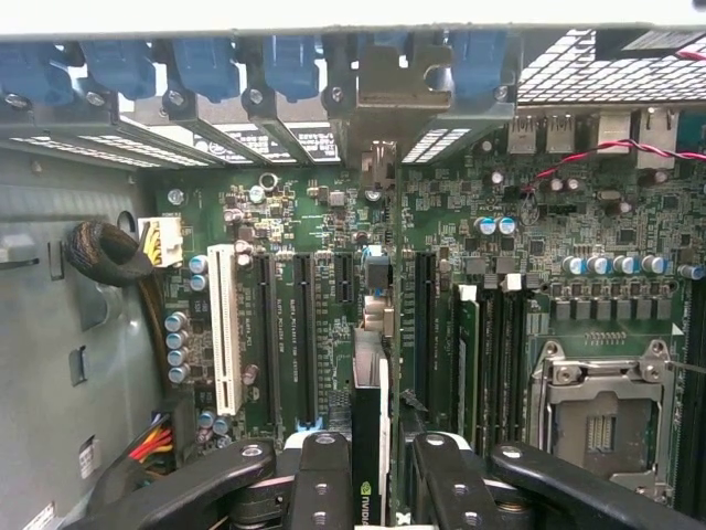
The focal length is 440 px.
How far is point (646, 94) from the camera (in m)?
0.167
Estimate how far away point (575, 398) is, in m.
0.225
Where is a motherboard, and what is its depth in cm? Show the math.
Position in the image: (543, 308)
Opposite edges: (164, 274), (686, 332)
Apparent span = √((686 - 164)² + (332 - 274)²) = 525 px
Actual span ≈ 27.5 cm
Depth = focal length × actual span / apparent span = 440 × 27.5 / 525 = 23.0 cm
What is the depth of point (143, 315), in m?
0.222
